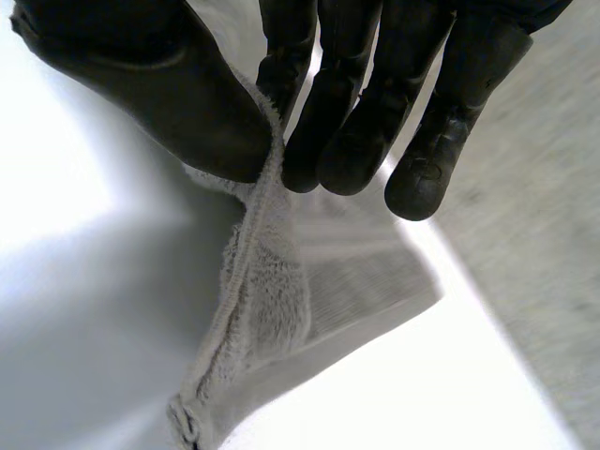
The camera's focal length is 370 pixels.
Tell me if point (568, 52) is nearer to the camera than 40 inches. Yep
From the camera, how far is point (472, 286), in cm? Looking through the camera, point (472, 286) is about 54.6 centimetres away.
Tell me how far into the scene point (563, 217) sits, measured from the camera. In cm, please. The distance between the lens and point (563, 217) is 49.5 centimetres.
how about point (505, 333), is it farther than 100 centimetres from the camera Nope
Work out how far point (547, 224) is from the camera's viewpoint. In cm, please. The distance from the camera to point (547, 224) is 50.6 centimetres.
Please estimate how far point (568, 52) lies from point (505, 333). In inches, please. Straight-line distance, point (568, 52) to point (505, 333): 15.5 inches.
